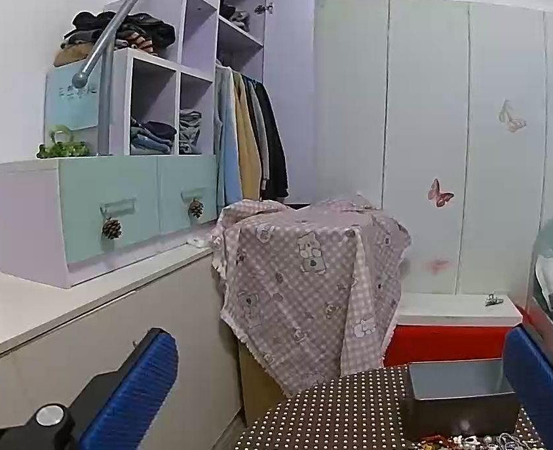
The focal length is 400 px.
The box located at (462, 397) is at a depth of 405 millimeters.
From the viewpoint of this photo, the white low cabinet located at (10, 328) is 608 millimeters away.
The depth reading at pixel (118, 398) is 86 millimeters.
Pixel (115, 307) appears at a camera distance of 847 millimeters.
